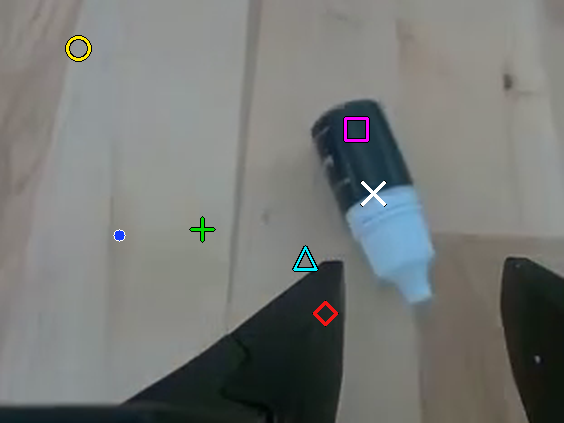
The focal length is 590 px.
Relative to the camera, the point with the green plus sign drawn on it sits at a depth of 5.7 inches.
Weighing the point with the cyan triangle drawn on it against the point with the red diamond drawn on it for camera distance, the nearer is the point with the red diamond drawn on it.
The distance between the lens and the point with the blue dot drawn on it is 5.6 inches.
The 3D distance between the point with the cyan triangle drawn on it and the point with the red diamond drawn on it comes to 2.4 inches.
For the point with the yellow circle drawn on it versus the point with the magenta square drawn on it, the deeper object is the point with the yellow circle drawn on it.
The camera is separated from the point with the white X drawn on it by 5.3 inches.
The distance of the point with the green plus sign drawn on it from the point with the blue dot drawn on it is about 0.7 inches.
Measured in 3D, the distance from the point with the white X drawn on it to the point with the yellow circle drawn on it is 3.4 inches.
